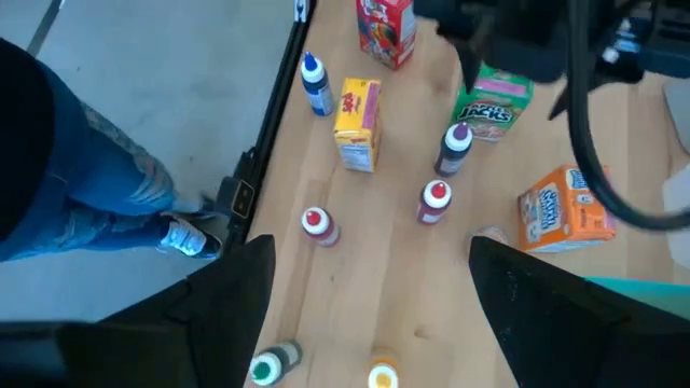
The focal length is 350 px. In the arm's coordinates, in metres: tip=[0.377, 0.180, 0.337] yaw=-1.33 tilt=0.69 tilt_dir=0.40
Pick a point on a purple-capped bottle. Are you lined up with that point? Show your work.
Purple-capped bottle: pixel (456, 141)
Spot straight below the gripper: (387, 294)
Offset right in the picture ≈ 0.082 m
Offset up in the picture ≈ 0.157 m
Picture right, in the arm's axes = (cos(yaw), sin(yaw)) = (cos(-1.33), sin(-1.33)) = (0.238, -0.971)
Picture up, in the arm's axes = (-sin(yaw), cos(yaw)) = (0.971, 0.238)
Move = offset right * picture right + offset up * picture up = 0.082 * (0.238, -0.971) + 0.157 * (0.971, 0.238) = (0.172, -0.042) m
Target = tip + move = (0.377, 0.180) + (0.172, -0.042) = (0.549, 0.138) m
Length of the move = sqrt(0.172^2 + (-0.042)^2) = 0.177 m
Lined up (within 0.02 m)? 0.177 >= 0.02, so no
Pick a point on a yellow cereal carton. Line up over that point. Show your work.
Yellow cereal carton: pixel (358, 123)
Spot straight below the gripper: (387, 294)
Offset right in the picture ≈ -0.024 m
Offset up in the picture ≈ 0.168 m
Picture right, in the arm's axes = (cos(yaw), sin(yaw)) = (cos(-1.33), sin(-1.33)) = (0.238, -0.971)
Picture up, in the arm's axes = (-sin(yaw), cos(yaw)) = (0.971, 0.238)
Move = offset right * picture right + offset up * picture up = -0.024 * (0.238, -0.971) + 0.168 * (0.971, 0.238) = (0.157, 0.063) m
Target = tip + move = (0.377, 0.180) + (0.157, 0.063) = (0.534, 0.243) m
Length of the move = sqrt(0.157^2 + 0.063^2) = 0.169 m
Lined up before moving (within 0.02 m)? 0.169 >= 0.02, so no
